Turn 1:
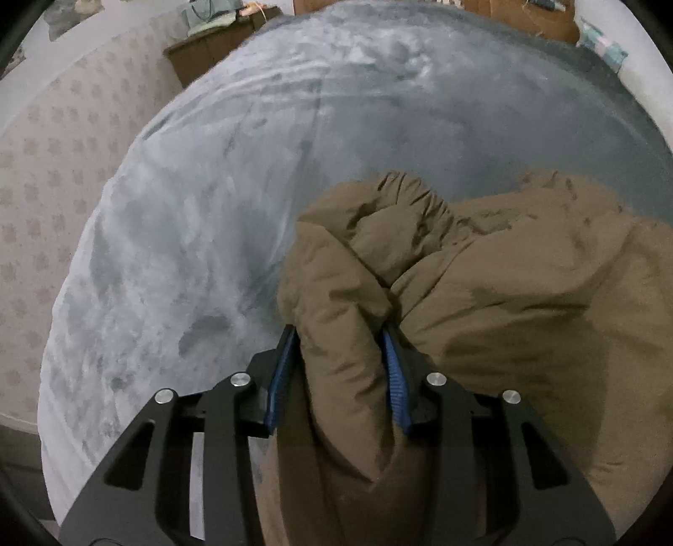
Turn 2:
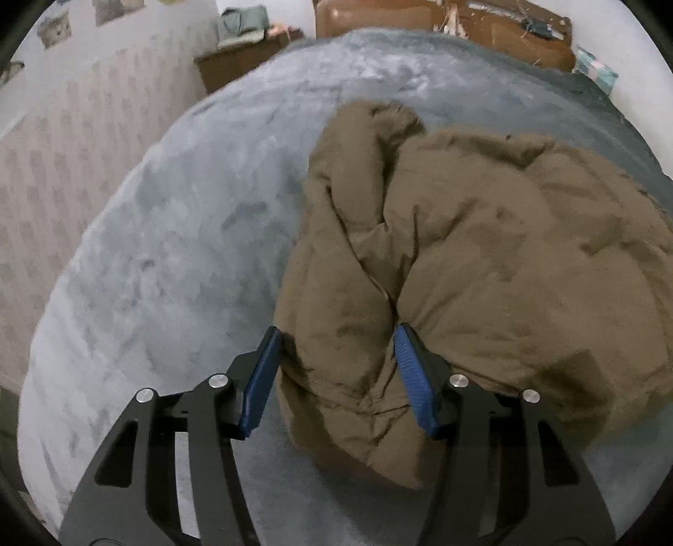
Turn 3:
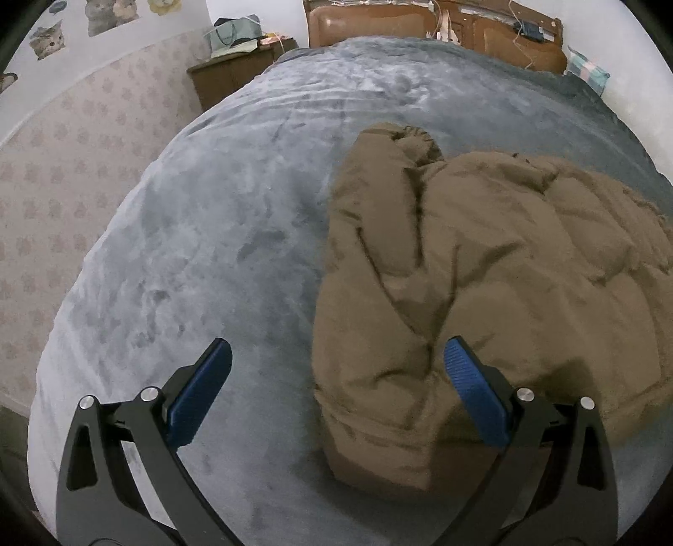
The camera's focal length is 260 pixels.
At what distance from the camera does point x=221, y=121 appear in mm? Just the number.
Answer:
420
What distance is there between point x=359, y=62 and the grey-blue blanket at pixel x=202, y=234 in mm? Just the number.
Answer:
837
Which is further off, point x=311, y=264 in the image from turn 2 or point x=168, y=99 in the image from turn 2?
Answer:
point x=168, y=99 in the image from turn 2
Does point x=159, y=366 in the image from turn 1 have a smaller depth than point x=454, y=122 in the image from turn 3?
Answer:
yes
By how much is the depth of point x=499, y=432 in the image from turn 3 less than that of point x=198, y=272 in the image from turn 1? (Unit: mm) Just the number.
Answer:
127
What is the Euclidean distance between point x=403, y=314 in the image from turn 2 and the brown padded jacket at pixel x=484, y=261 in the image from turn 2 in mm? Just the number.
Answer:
50
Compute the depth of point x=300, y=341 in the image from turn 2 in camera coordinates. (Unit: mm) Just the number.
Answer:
121
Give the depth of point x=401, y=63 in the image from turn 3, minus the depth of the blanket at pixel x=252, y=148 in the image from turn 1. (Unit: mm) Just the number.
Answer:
415
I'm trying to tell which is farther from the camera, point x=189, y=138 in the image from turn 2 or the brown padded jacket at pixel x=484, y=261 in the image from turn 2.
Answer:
point x=189, y=138 in the image from turn 2
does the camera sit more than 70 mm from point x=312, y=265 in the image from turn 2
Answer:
yes
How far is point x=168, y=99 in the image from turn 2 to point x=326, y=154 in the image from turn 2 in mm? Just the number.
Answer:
1665
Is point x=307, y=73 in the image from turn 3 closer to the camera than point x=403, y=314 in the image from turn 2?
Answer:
no
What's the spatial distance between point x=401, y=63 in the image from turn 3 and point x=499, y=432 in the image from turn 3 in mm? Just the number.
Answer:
985
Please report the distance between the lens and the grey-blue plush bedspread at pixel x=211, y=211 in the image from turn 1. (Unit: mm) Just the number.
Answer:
205
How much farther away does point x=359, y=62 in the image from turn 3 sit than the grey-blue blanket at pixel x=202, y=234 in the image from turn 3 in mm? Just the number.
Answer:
433
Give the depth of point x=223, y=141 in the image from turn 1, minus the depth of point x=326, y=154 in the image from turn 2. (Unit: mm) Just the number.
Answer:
80
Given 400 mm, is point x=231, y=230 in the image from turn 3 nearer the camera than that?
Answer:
yes
